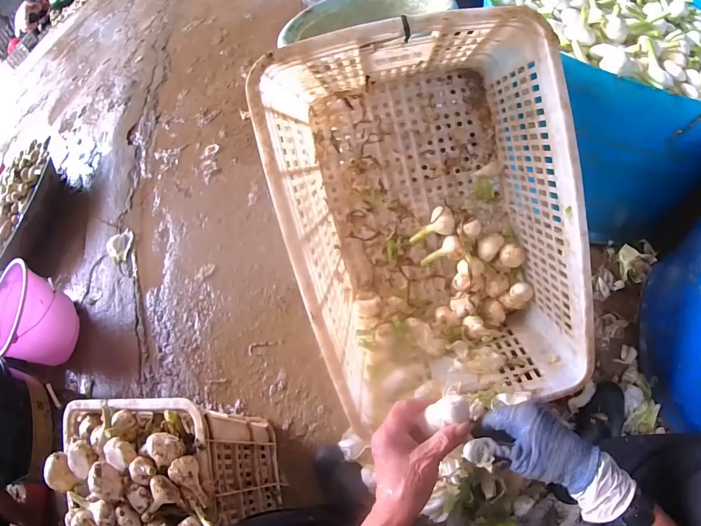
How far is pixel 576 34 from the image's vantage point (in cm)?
47.3

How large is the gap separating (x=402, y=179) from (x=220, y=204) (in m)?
0.536

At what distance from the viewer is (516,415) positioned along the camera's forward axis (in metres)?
0.312

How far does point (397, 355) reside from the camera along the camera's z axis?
658 millimetres

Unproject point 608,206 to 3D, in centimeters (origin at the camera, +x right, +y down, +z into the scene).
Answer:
(51.2, -13.3, 68.5)

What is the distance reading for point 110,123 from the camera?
127.2 centimetres

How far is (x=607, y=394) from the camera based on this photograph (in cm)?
57.5

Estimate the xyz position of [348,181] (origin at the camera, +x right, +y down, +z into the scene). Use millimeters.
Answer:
(-7, -140, 684)

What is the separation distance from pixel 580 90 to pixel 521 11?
15.8cm

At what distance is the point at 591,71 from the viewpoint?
417 millimetres

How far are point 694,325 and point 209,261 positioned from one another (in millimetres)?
993

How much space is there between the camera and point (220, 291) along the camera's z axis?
881mm

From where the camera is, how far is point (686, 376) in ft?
1.520

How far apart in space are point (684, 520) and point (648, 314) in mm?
491

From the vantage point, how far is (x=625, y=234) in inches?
28.62

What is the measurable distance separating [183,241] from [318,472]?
0.649m

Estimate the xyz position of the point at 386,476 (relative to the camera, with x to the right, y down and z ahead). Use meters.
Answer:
(0.025, 0.183, 0.310)
